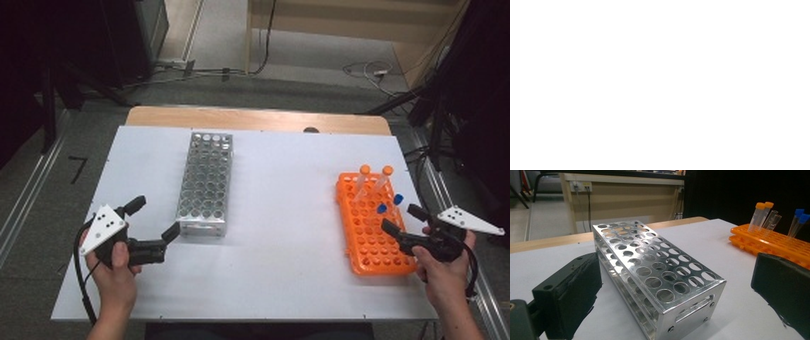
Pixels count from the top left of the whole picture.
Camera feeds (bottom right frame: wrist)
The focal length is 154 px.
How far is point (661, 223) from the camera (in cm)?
64.0
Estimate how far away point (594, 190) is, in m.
1.406
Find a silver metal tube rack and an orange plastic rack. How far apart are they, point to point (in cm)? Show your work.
Silver metal tube rack: at (659, 276), depth: about 18.7 cm
Orange plastic rack: at (772, 243), depth: about 38.8 cm
Difference in the image plane: about 29.4 cm
Depth difference = 38.8 - 18.7 = 20.1 cm
Total distance = sqrt(difference in the image plane^2 + depth difference^2) = sqrt(29.4^2 + 20.1^2) = 35.6 cm
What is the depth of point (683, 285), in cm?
17.9
